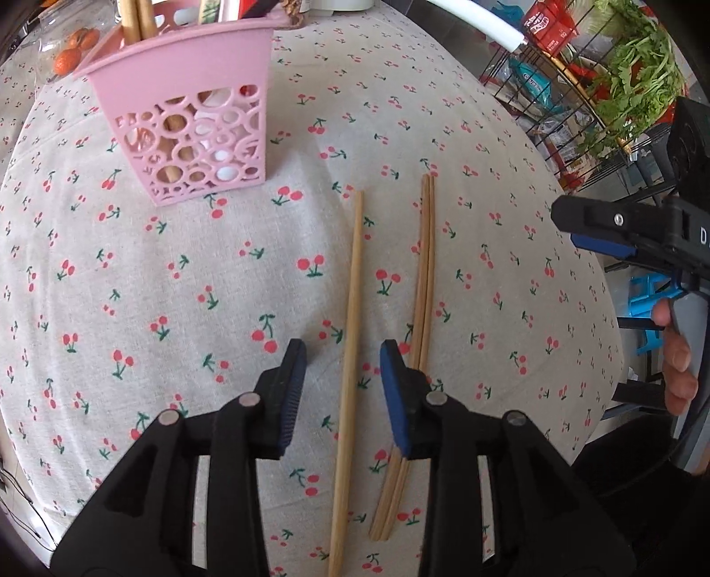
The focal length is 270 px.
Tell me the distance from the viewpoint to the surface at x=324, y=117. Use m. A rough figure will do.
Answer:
Looks like 0.17 m.
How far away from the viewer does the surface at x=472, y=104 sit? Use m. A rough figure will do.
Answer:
Approximately 0.24 m.
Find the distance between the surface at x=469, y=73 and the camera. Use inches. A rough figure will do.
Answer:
11 in.
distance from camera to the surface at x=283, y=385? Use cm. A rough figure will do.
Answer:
Roughly 9 cm.
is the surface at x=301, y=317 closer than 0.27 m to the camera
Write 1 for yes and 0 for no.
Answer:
1
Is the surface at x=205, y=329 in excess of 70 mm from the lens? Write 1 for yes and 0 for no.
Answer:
1
